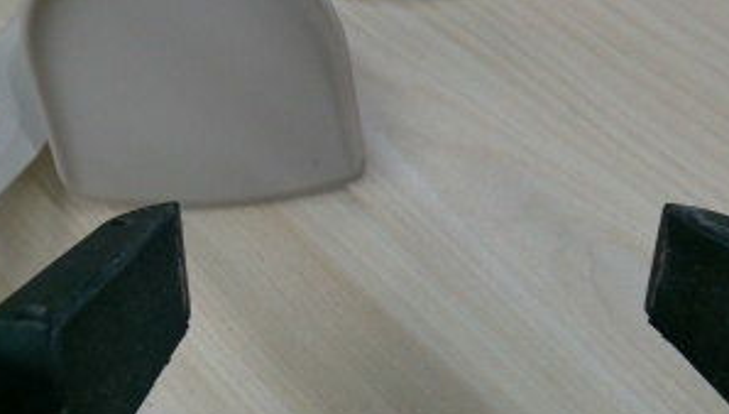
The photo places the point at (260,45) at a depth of 16.1cm.
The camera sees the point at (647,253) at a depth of 19.4cm.
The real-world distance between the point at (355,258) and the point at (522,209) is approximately 6.5cm.
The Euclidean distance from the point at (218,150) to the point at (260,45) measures 4.0cm.
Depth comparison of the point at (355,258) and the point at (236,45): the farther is the point at (355,258).
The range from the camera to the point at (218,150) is 18.1cm.
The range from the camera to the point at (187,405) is 17.2cm.
